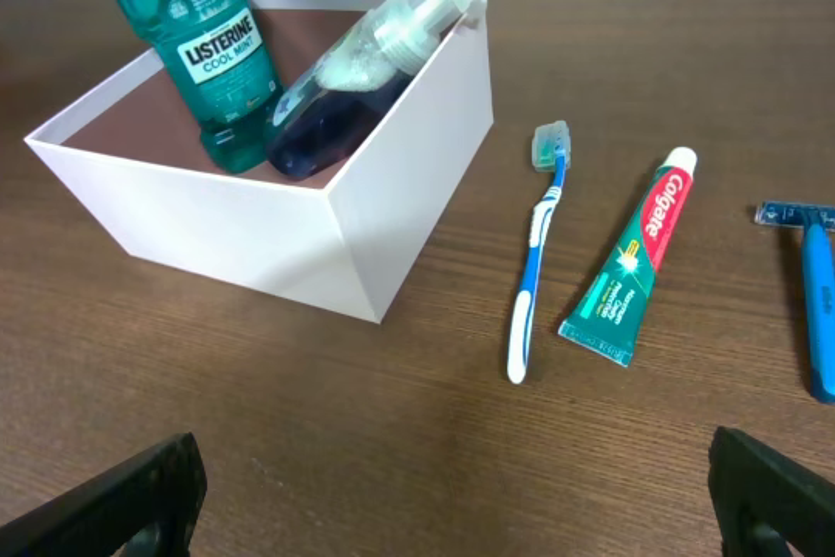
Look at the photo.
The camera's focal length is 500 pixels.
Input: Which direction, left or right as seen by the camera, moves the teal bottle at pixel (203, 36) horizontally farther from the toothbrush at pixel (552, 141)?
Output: Left.
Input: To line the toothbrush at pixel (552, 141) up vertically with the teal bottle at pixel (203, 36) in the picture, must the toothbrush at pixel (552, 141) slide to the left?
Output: Yes.
